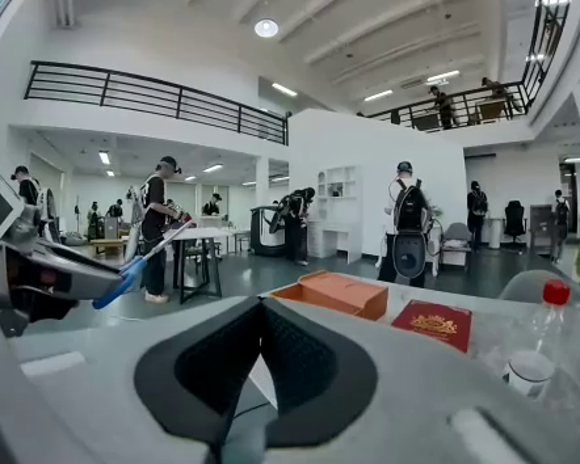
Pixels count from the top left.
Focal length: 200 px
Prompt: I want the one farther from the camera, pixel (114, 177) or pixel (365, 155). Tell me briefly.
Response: Pixel (114, 177), by depth.

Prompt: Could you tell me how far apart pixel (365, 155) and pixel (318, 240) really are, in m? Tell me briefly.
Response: About 1.96m apart.

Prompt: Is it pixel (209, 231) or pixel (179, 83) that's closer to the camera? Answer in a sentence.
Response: Pixel (209, 231) is nearer.

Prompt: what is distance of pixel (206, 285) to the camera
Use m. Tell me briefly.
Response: Somewhere near 2.38m.

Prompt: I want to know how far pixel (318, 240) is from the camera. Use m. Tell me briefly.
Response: About 4.09m.

